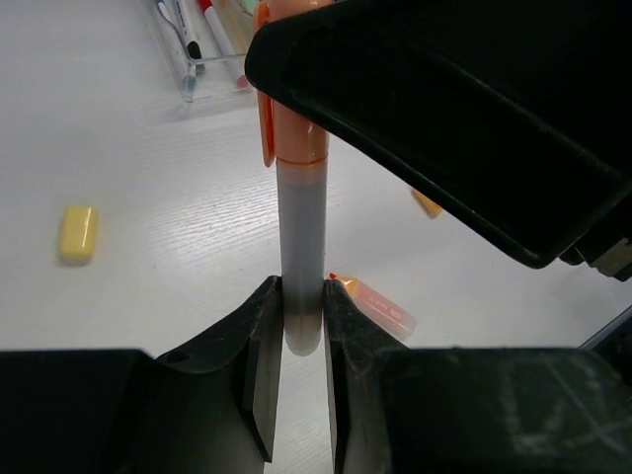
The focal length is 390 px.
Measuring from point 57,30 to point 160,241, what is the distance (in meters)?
0.22

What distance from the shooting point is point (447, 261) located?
445mm

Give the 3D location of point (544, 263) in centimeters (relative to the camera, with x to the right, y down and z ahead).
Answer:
(5.0, 0.5, 8.5)

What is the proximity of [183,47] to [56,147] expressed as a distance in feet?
0.51

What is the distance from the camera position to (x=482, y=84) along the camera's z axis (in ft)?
0.24

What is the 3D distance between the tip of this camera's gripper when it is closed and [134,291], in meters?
0.22

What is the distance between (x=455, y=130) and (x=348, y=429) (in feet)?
0.22

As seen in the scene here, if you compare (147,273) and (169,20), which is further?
(169,20)

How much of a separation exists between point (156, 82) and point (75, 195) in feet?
0.45

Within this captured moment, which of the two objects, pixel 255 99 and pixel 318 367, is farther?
pixel 255 99

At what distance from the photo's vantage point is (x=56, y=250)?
300 millimetres

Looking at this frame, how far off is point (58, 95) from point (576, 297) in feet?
2.07

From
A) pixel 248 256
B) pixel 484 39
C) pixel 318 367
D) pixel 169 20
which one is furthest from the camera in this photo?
pixel 169 20

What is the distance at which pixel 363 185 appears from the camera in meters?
0.43

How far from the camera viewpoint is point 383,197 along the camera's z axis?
43.7 cm

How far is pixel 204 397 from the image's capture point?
4.5 cm

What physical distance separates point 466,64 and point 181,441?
0.249 feet

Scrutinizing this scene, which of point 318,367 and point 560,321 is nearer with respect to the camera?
point 318,367

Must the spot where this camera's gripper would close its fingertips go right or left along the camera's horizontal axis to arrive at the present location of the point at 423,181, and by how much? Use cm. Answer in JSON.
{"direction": "right", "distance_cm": 2.9}

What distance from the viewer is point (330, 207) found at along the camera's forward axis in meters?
0.41

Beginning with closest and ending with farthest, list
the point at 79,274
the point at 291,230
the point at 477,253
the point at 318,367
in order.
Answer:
the point at 318,367
the point at 291,230
the point at 79,274
the point at 477,253

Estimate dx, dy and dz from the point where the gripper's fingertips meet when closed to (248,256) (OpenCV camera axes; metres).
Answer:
(-0.059, -0.004, 0.208)

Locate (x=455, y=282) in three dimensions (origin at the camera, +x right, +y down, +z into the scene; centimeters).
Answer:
(15.6, 4.6, 44.0)

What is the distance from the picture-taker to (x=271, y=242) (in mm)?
370

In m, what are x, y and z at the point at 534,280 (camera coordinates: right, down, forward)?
(0.276, 0.049, 0.490)

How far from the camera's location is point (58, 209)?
30.9cm

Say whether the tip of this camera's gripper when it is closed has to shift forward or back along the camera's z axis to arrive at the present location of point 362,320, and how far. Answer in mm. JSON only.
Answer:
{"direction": "back", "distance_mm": 52}
